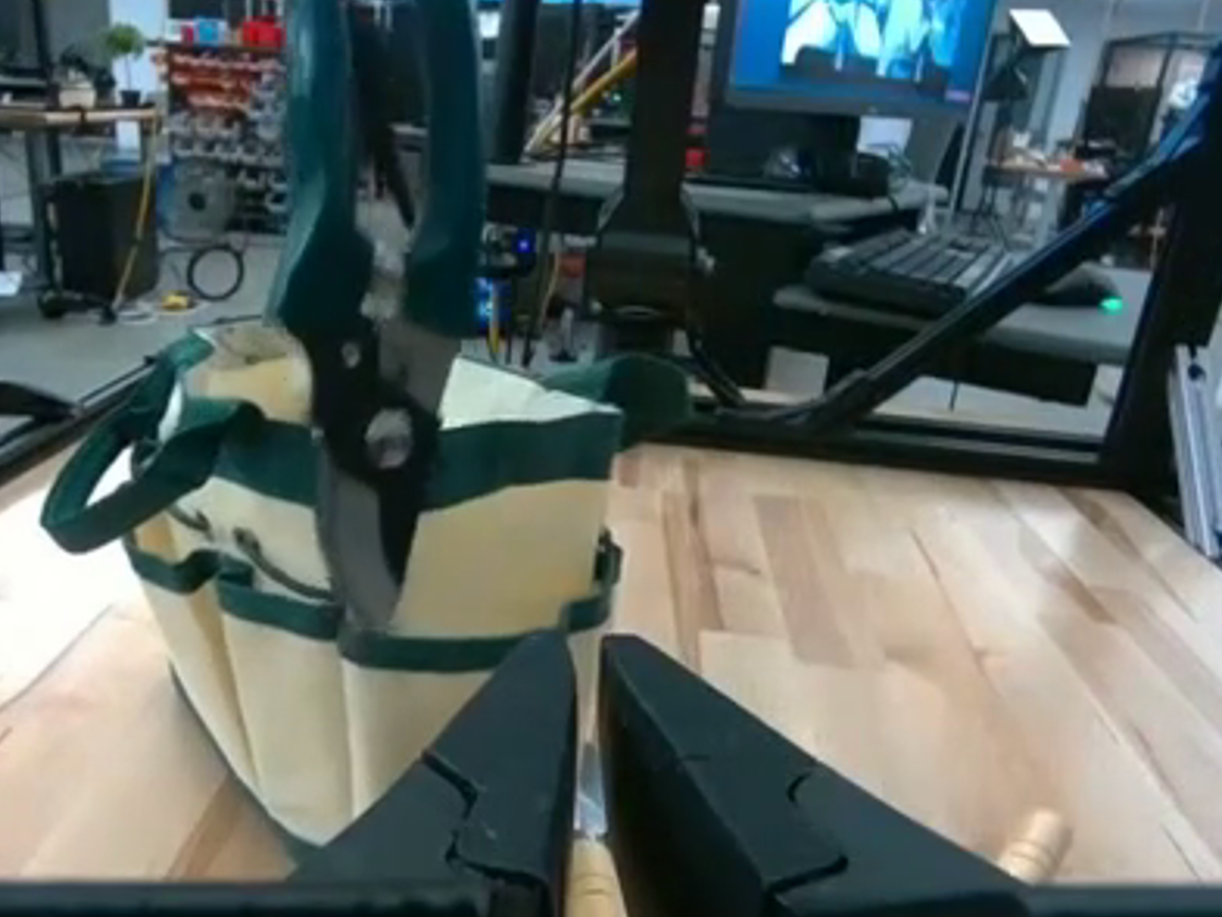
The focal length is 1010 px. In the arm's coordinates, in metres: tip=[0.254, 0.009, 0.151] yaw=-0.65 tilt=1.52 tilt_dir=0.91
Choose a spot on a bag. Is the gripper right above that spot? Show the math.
Bag: pixel (254, 656)
Where the gripper would land: below the picture
Error right in the picture ≈ -0.069 m
Error up in the picture ≈ 0.134 m
Picture right, in the arm's axes = (cos(yaw), sin(yaw)) = (cos(-0.65), sin(-0.65)) = (0.796, -0.605)
Picture up, in the arm's axes = (-sin(yaw), cos(yaw)) = (0.605, 0.796)
Move = error right · picture right + error up · picture up = -0.069 · (0.796, -0.605) + 0.134 · (0.605, 0.796) = (0.026, 0.148) m
Goal = tip + move = (0.254, 0.009) + (0.026, 0.148) = (0.280, 0.157) m
Length of the move = √(0.026² + 0.148²) = 0.150 m
Lined up (within 0.02 m)? 0.150 ≥ 0.02, so no
